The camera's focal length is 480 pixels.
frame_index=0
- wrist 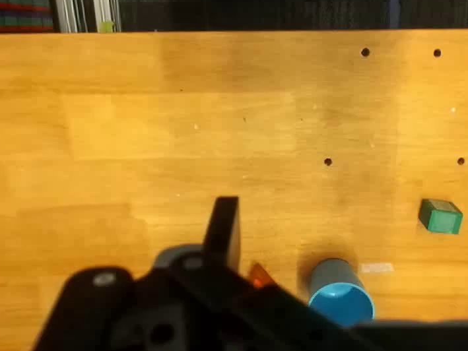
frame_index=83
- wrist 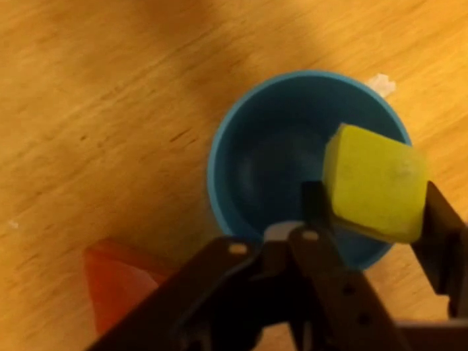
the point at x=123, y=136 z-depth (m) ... 0.271
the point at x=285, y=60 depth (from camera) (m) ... 0.272
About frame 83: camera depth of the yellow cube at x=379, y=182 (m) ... 0.148
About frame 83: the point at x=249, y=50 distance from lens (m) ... 0.272
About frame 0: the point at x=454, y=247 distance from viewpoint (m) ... 0.585
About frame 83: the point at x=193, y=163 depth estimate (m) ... 0.271
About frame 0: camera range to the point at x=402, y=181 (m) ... 0.572
